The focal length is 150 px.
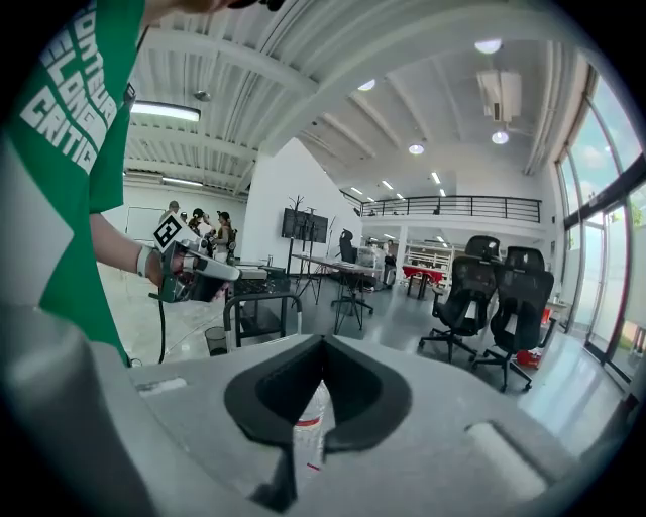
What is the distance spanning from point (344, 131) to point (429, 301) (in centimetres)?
678.8

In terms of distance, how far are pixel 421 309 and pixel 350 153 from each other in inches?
284.00

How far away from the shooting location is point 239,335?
1148 mm

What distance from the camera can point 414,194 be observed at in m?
6.32

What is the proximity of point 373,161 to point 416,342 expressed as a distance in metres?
7.52

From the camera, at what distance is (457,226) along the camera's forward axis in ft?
13.96

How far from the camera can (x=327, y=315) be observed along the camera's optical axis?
1977 mm

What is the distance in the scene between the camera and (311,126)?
5.03 m

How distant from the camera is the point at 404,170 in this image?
5.78m

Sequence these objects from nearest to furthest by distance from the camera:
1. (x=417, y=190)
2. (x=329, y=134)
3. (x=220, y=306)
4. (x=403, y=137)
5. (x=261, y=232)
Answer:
1. (x=220, y=306)
2. (x=261, y=232)
3. (x=403, y=137)
4. (x=329, y=134)
5. (x=417, y=190)

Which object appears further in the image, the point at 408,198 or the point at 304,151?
the point at 408,198

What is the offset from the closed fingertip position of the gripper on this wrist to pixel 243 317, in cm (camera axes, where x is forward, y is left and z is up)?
(134.1, 84.4, -53.4)

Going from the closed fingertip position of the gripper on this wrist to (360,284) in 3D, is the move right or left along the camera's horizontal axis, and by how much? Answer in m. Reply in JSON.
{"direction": "right", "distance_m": 0.540}

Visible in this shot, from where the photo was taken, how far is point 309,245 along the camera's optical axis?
3785 millimetres

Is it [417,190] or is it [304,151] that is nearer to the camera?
[304,151]

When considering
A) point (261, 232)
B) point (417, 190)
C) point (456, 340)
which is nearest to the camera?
point (456, 340)

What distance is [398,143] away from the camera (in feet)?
16.36

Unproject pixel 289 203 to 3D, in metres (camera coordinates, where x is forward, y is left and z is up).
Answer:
(3.453, 0.840, 1.400)

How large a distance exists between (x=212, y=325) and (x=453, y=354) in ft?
9.40

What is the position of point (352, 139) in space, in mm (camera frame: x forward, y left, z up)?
(5490, -1227, 5283)

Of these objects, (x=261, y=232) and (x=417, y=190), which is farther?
(x=417, y=190)

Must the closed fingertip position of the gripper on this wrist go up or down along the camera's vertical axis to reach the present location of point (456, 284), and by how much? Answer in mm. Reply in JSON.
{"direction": "down", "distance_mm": 142}

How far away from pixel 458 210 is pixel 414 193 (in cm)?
248.0

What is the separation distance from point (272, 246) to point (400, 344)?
306.5 centimetres

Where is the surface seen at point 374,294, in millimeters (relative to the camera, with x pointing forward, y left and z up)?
(3307, -1144, -732)

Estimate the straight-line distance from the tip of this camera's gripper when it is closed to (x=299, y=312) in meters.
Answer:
1.00

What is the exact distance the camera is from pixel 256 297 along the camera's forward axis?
845 millimetres
